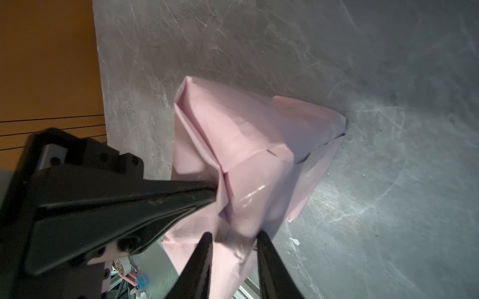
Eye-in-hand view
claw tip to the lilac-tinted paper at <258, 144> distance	5.7 cm
